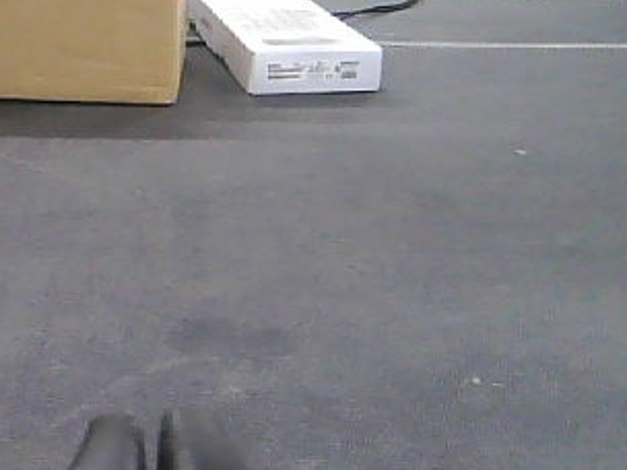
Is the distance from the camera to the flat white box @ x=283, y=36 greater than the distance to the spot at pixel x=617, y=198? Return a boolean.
true
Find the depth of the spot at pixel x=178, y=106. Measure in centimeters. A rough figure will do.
100 cm
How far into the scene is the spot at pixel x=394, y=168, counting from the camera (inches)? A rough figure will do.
33 in
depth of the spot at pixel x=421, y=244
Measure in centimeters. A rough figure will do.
69 cm
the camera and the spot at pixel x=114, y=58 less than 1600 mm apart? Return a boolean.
true
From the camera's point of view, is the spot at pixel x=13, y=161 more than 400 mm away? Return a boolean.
true
